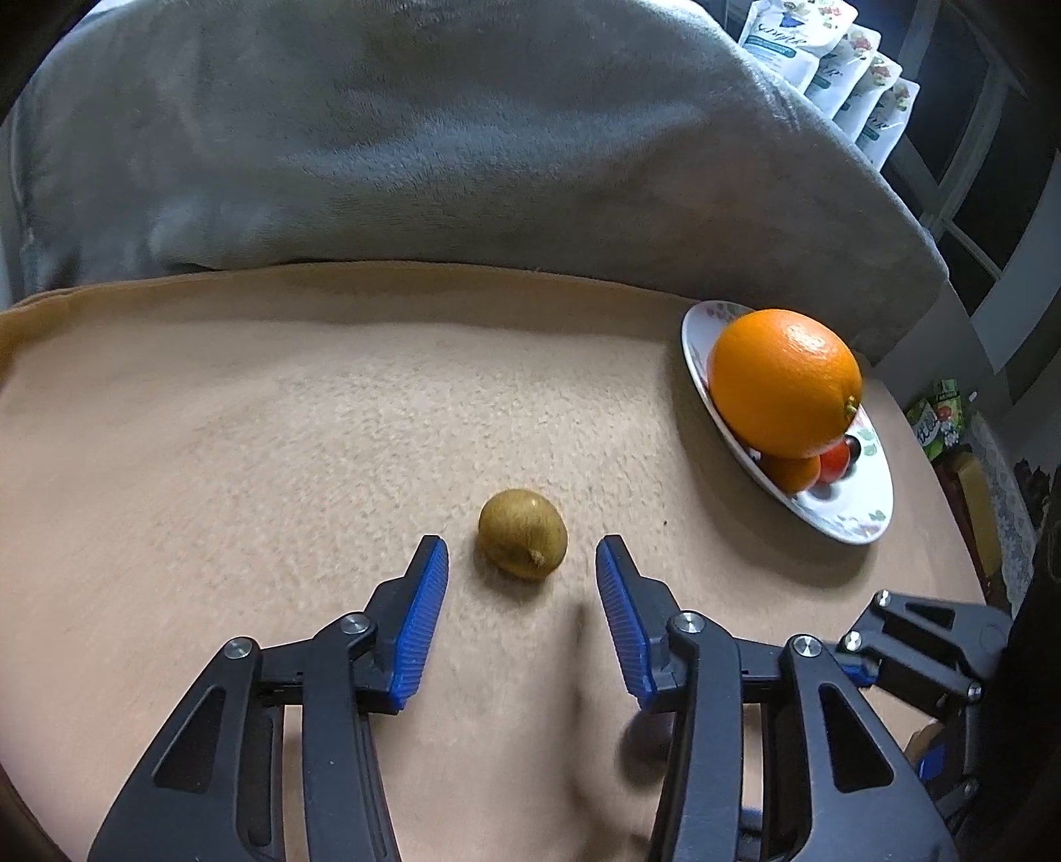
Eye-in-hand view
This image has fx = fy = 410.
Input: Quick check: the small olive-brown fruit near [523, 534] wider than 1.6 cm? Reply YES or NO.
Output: YES
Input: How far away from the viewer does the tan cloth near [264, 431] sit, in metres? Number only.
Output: 0.132
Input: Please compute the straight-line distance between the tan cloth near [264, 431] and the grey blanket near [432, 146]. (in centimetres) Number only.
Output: 13.1
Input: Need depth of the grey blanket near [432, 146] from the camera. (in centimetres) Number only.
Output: 13.1
